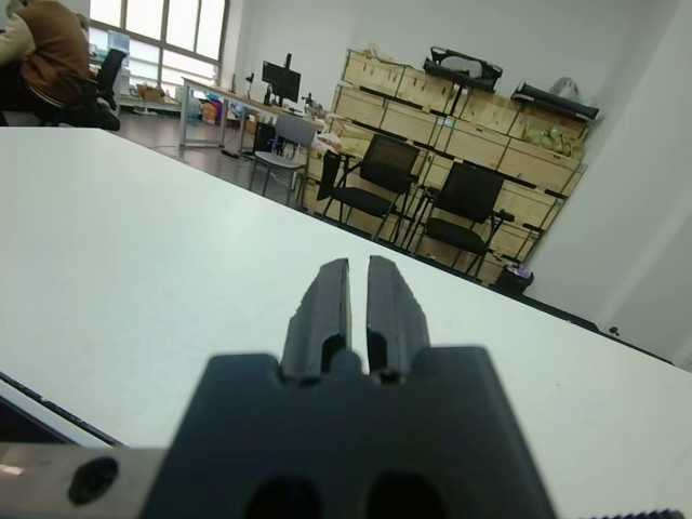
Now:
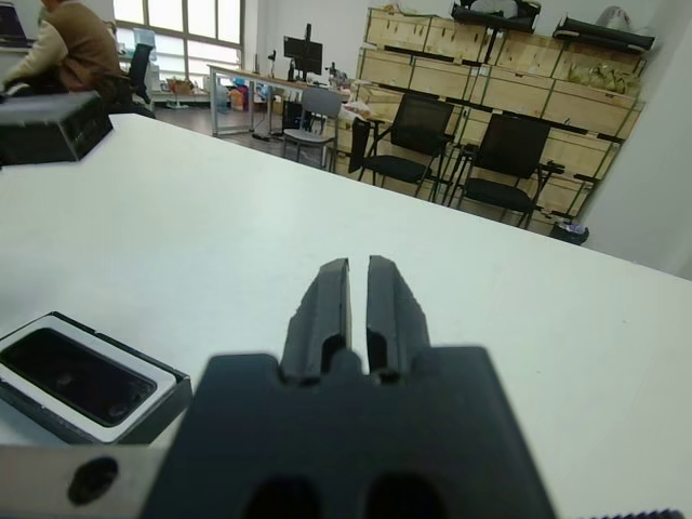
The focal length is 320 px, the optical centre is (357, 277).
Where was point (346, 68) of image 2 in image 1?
[322, 100]
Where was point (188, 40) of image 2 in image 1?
[165, 49]
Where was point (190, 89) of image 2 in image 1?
[161, 97]
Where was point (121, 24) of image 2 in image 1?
[96, 24]
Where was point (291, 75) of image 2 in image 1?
[267, 98]
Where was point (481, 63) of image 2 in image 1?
[447, 114]
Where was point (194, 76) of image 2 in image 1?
[166, 85]
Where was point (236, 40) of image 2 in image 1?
[214, 56]
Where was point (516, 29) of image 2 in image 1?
[479, 88]
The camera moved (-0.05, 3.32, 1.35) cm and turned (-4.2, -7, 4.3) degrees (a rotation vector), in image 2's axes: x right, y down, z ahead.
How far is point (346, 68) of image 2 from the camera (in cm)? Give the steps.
Same point in image 1: (322, 100)
Lens distortion: small
With the camera's turn undone = (322, 100) rotated by (4.2, 7, -4.3) degrees = (346, 72)
Parallax in y = 72 - 68 = 4 px, too small to triangulate
Estimated depth: about 373.1 cm
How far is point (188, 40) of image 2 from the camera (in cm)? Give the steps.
Same point in image 1: (165, 49)
Lens distortion: small
With the camera's turn undone = (165, 49) rotated by (4.2, 7, -4.3) degrees = (190, 43)
Parallax in y = 43 - 40 = 3 px, too small to triangulate
Estimated depth: about 417.5 cm
